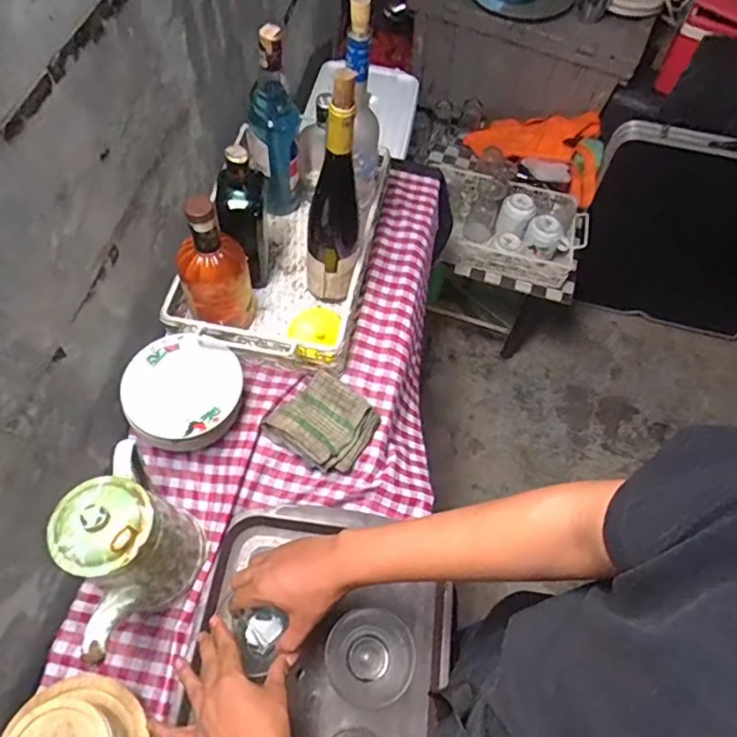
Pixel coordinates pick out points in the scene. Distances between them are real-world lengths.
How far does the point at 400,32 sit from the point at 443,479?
49.70 inches

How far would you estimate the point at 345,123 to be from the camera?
1.984 ft

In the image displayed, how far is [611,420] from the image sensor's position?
5.699 ft

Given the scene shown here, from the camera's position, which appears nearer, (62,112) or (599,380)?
(62,112)

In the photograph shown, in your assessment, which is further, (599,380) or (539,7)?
(599,380)

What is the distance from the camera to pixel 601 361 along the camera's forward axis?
6.082 ft

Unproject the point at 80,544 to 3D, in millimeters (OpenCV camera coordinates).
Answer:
(-271, 166, 526)

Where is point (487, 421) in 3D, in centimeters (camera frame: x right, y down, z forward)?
(36.1, 16.1, 168.7)

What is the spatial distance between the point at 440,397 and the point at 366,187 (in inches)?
37.83

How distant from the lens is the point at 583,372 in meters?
1.827

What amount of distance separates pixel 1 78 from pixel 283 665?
1.897 ft

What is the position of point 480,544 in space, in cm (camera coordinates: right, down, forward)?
(9.2, 14.5, 46.0)

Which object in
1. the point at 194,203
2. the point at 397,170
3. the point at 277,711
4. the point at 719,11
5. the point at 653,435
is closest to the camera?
the point at 277,711

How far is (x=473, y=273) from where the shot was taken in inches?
56.14

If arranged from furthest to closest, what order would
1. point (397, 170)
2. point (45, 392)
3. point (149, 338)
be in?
point (397, 170) → point (149, 338) → point (45, 392)

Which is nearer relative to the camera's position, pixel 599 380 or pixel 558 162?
pixel 558 162

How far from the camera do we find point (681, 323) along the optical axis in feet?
6.434

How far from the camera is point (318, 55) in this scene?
1.374 meters

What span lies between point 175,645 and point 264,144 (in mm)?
691

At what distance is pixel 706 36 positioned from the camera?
136.1 centimetres

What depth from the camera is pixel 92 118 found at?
0.579 metres

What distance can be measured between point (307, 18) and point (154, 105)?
2.624ft

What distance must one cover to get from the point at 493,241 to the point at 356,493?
2.826 feet
